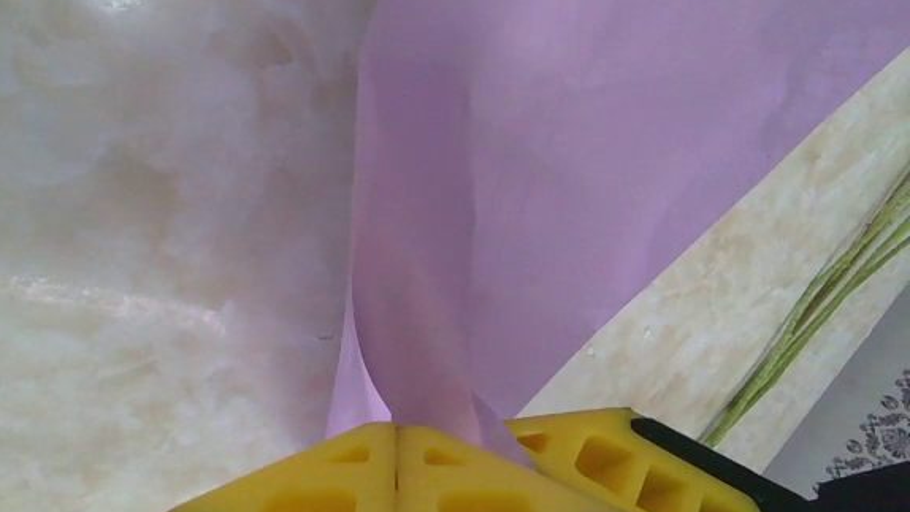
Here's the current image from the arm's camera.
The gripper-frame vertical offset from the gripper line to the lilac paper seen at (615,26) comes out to 0.04 metres up.
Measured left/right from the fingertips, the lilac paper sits 0.08 metres right.
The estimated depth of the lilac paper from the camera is 0.23 metres.
